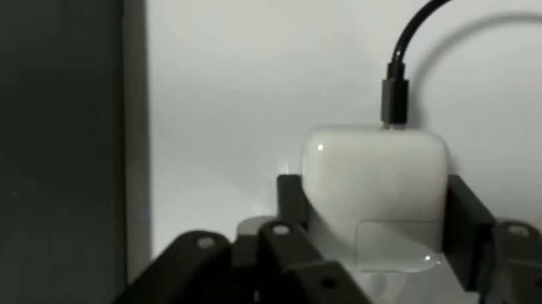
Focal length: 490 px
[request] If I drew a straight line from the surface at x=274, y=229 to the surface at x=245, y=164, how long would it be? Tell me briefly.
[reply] Close to 5.7cm.
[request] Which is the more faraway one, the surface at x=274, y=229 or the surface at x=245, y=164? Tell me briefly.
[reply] My answer is the surface at x=245, y=164.
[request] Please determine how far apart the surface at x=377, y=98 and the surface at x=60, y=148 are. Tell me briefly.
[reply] I get 11.4cm.
